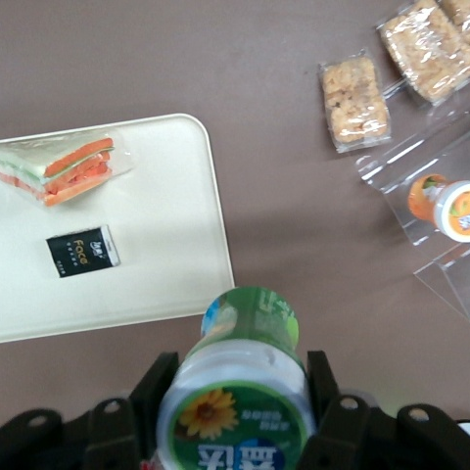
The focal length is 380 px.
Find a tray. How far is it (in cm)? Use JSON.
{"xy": [176, 246], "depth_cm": 51.0}
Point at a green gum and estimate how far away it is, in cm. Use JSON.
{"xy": [237, 377], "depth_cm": 12.0}
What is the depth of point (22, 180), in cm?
40.7
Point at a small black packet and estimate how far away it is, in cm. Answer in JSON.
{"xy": [82, 252], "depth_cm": 47.7}
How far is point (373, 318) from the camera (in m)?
0.551
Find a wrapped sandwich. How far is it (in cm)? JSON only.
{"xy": [58, 166], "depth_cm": 39.5}
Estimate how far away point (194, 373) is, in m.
0.123
